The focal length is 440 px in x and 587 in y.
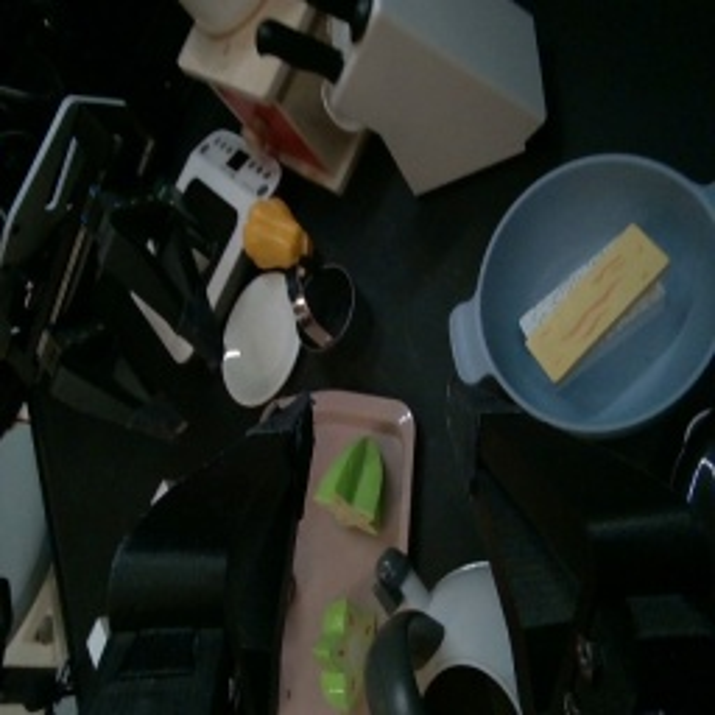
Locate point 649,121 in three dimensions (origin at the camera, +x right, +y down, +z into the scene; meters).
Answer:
(0.192, -0.121, 0.286)

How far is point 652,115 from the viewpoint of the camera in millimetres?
286

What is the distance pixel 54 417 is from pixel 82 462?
113mm

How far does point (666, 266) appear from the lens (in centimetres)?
22.9

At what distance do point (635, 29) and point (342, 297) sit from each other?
25.4 cm

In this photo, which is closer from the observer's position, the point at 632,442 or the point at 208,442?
the point at 632,442

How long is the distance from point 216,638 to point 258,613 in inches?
1.27

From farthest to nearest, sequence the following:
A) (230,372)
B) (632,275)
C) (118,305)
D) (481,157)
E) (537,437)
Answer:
(118,305) → (230,372) → (481,157) → (632,275) → (537,437)

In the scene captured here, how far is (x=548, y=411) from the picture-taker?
10.18 inches

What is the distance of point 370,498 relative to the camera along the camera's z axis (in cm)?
30.3

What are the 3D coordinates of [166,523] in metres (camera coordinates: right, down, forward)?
(-0.037, 0.022, 0.084)

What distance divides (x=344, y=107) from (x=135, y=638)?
28.1cm

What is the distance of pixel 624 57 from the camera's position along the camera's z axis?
0.305m

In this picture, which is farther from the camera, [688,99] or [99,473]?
[99,473]

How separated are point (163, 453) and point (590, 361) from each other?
413mm

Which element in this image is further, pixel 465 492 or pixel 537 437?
pixel 465 492

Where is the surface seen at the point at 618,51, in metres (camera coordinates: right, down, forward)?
(0.185, -0.168, 0.309)

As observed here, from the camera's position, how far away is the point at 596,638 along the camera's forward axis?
72 millimetres

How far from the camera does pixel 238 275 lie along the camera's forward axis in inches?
17.34

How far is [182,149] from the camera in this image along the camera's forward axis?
60.8 centimetres

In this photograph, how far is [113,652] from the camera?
0.241ft

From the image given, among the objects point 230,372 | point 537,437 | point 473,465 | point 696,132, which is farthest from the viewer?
point 230,372

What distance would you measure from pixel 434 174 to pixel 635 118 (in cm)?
13.7
